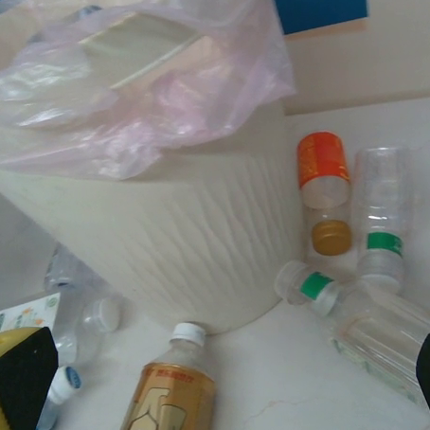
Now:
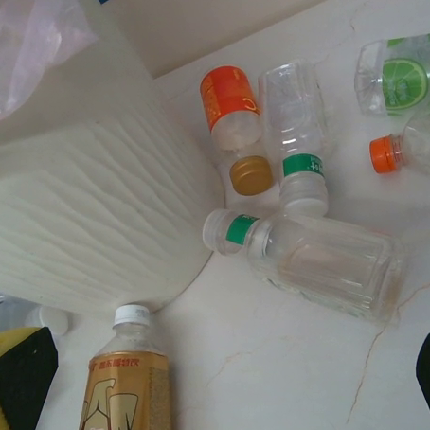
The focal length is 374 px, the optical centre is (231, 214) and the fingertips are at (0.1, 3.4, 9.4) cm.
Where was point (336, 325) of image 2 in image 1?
[387, 404]
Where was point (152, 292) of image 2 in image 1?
[212, 319]
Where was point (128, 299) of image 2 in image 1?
[189, 318]
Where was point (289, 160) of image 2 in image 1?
[374, 235]
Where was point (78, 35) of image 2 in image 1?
[283, 87]
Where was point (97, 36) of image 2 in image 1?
[296, 91]
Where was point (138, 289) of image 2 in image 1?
[199, 313]
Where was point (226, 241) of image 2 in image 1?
[299, 293]
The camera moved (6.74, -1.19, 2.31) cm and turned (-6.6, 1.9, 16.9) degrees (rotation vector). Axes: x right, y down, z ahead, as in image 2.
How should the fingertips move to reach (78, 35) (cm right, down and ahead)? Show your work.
Match in image 1: (283, 87)
Lens distortion: small
With the camera's turn undone = (283, 87) rotated by (6.6, -1.9, -16.9) degrees = (225, 29)
Disparity in x = 225 − 78 = 147 px
Pixels from centre = 225 − 231 = -6 px
Depth = (focal length × move right − pixels from centre × move ahead) ÷ disparity = (374 × 6.74 − (-6) × 2.31) ÷ 147 = (2520.76 − (-13.86)) ÷ 147 = 2534.62 ÷ 147 = 17.2 cm
Right of the camera = (x − centre x) × depth ÷ focal length = (78 − 231) × 17.2 ÷ 374 = -7.0 cm
Down from the camera = (y − centre y) × depth ÷ focal length = (35 − 214) × 17.2 ÷ 374 = -8.2 cm
Offset = (right, down, depth) − fingertips = (-7.0, -8.2, 17.2) − (0.1, 3.4, 9.4) = (-7.1, -11.6, 7.8) cm
If I closed now, would that point be between the fingertips? no
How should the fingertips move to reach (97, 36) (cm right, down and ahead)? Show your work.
Match in image 1: (296, 91)
Lens distortion: small
With the camera's turn undone = (296, 91) rotated by (6.6, -1.9, -16.9) degrees = (240, 30)
Disparity in x = 240 − 97 = 143 px
Pixels from centre = 240 − 231 = 9 px
Depth = (focal length × move right − pixels from centre × move ahead) ÷ disparity = (374 × 6.74 − 9 × 2.31) ÷ 143 = (2520.76 − 20.79) ÷ 143 = 2499.97 ÷ 143 = 17.5 cm
Right of the camera = (x − centre x) × depth ÷ focal length = (97 − 231) × 17.5 ÷ 374 = -6.3 cm
Down from the camera = (y − centre y) × depth ÷ focal length = (36 − 214) × 17.5 ÷ 374 = -8.3 cm
Offset = (right, down, depth) − fingertips = (-6.3, -8.3, 17.5) − (0.1, 3.4, 9.4) = (-6.4, -11.7, 8.1) cm
If I closed now, would that point be between the fingertips? no
